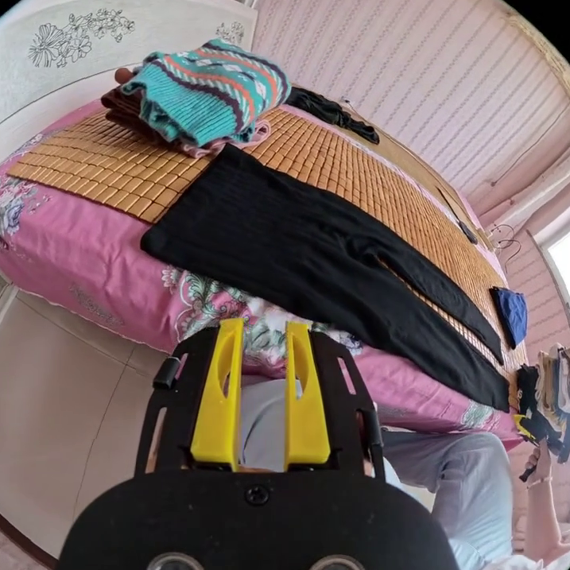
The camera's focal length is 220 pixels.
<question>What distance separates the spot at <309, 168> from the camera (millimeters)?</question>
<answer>~625 mm</answer>
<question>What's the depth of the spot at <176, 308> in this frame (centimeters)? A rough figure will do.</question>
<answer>~30 cm</answer>
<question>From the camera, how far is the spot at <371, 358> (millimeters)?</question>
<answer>~367 mm</answer>
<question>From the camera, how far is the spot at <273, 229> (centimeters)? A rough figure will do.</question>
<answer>~40 cm</answer>
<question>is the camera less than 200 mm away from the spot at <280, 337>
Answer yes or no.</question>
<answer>No</answer>
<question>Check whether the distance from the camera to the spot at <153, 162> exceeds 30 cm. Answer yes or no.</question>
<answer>Yes</answer>
